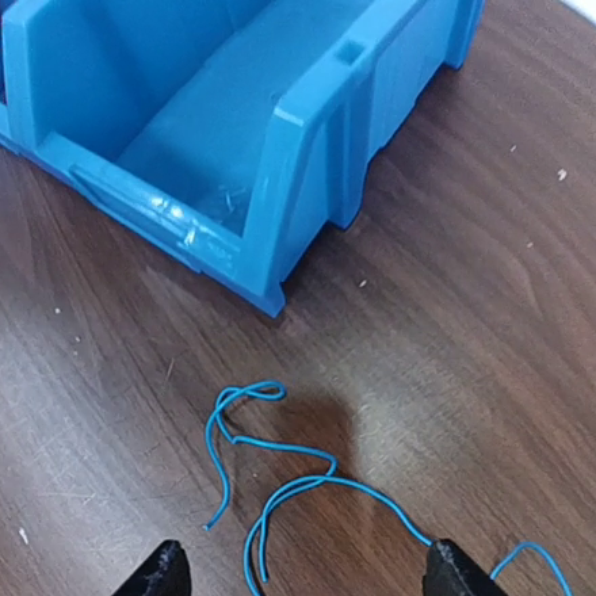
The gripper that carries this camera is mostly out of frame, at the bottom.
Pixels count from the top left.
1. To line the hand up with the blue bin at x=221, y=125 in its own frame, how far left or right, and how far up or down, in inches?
1.8 inches left and 3.6 inches up.
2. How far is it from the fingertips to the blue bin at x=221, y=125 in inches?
9.0 inches.
